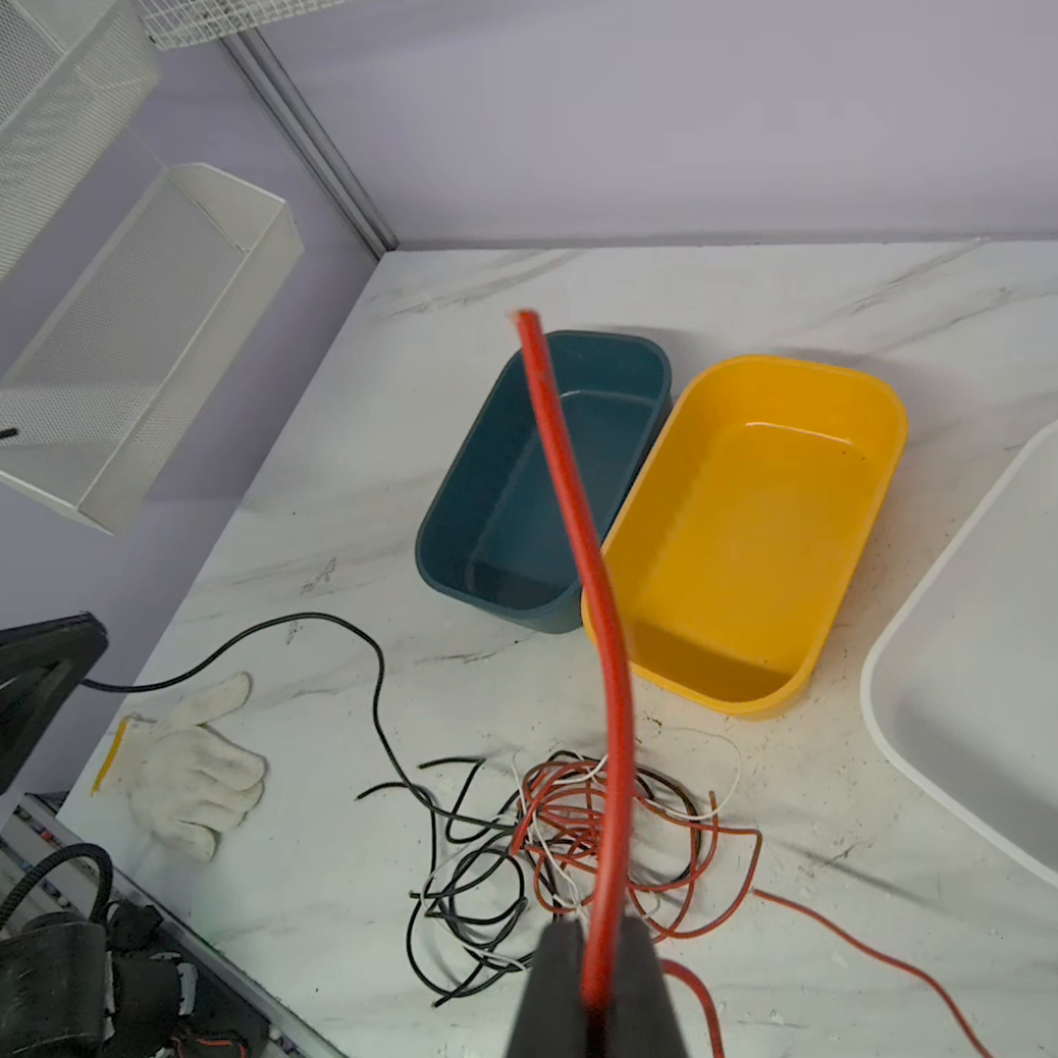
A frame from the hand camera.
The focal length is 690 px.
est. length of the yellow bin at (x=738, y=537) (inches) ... 9.5
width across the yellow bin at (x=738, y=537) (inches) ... 6.5
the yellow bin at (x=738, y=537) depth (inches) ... 20.6
